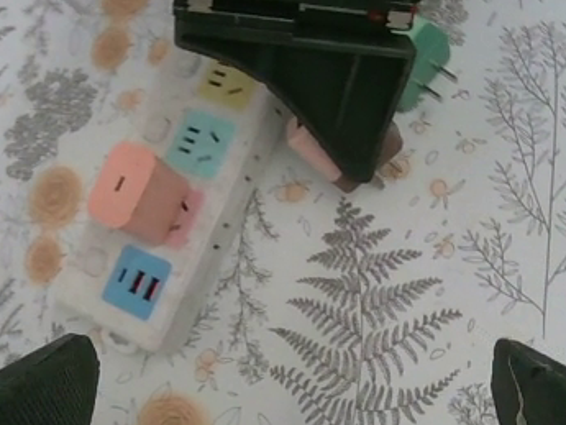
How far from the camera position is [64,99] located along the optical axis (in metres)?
0.442

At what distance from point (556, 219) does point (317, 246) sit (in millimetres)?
125

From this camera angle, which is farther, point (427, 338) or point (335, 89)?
point (427, 338)

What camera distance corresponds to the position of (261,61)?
27.7 centimetres

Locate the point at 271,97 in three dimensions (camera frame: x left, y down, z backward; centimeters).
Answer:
(0.6, -6.2, -36.0)

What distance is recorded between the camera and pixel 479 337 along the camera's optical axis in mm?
318

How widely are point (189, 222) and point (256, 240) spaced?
0.042 meters

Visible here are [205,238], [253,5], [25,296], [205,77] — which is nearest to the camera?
[253,5]

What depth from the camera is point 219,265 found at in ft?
1.213

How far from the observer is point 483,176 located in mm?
340

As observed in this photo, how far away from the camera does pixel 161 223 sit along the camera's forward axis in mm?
343

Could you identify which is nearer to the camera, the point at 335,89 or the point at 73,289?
the point at 335,89

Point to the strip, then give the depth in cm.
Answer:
(232, 187), 35.2 cm

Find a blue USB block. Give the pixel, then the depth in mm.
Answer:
[136, 281], 356 mm

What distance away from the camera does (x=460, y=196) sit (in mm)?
341

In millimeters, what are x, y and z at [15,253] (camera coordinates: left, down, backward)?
(176, 27, -421)

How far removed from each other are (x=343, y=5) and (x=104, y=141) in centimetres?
22.0

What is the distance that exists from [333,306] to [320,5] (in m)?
0.159

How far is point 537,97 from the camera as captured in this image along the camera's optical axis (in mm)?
343
